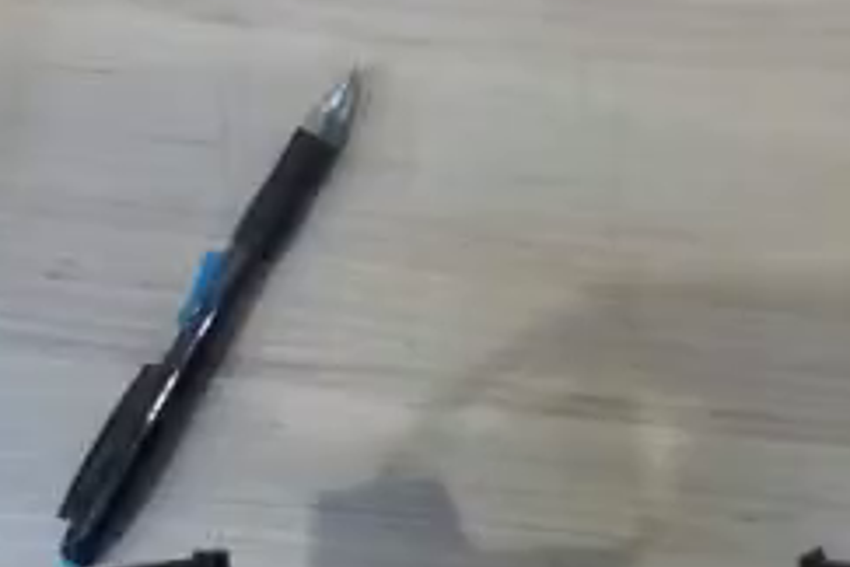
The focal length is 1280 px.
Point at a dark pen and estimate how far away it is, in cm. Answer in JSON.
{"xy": [131, 449], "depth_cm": 33.1}
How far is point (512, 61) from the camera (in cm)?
32.9
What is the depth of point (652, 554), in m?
0.336
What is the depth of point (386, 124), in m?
0.332
